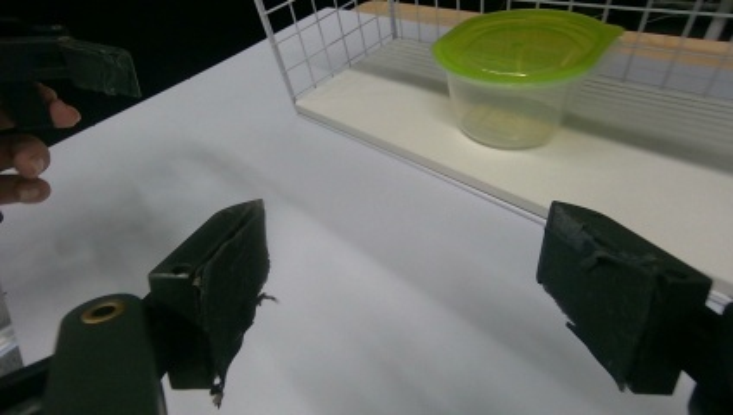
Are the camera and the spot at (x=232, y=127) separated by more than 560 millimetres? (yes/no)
no
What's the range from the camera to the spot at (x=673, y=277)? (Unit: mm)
~61 millimetres
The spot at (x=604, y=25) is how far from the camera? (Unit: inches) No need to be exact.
~9 inches
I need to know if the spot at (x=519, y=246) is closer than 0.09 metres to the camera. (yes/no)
no
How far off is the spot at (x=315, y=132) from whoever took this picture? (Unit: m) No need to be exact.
~0.35 metres
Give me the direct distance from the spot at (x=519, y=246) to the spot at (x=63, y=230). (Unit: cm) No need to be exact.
~36 centimetres
